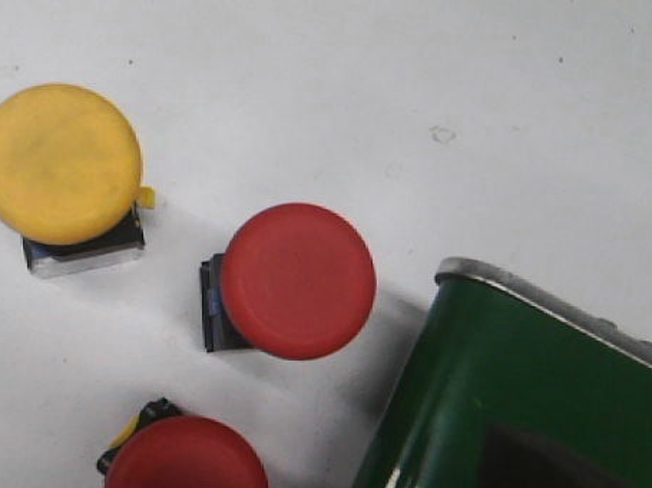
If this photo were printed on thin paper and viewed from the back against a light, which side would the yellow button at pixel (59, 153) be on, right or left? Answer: right
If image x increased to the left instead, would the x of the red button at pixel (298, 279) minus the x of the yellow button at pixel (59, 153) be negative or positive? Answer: negative
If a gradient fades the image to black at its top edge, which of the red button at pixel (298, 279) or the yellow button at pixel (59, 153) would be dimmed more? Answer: the yellow button
